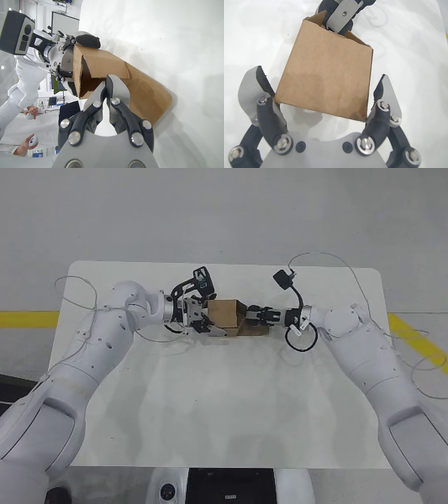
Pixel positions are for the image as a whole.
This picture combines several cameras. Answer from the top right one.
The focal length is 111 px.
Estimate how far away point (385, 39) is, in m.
0.252
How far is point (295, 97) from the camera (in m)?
0.086
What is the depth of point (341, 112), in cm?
9.3
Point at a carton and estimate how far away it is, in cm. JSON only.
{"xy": [327, 75], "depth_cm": 9.9}
